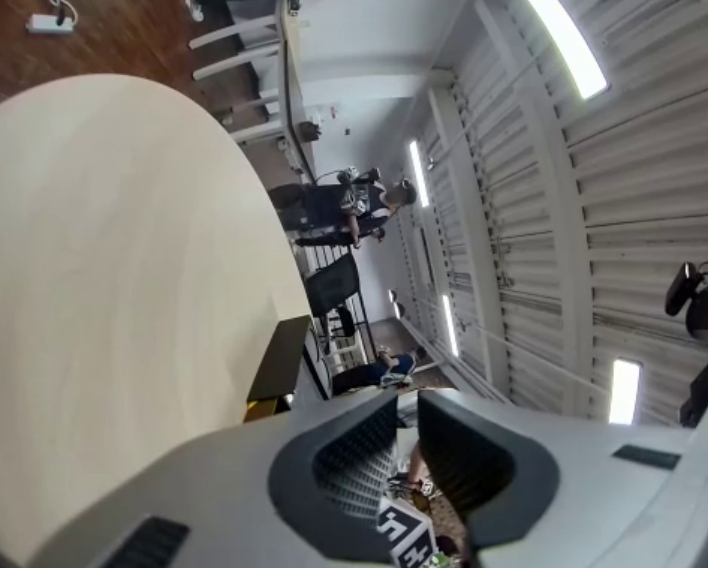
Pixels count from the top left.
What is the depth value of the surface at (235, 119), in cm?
212.1cm
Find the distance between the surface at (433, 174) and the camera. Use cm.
362.4cm
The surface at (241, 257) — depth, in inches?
17.0in
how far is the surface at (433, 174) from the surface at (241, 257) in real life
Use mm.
4058mm
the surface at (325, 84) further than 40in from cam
yes
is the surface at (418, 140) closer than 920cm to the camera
yes
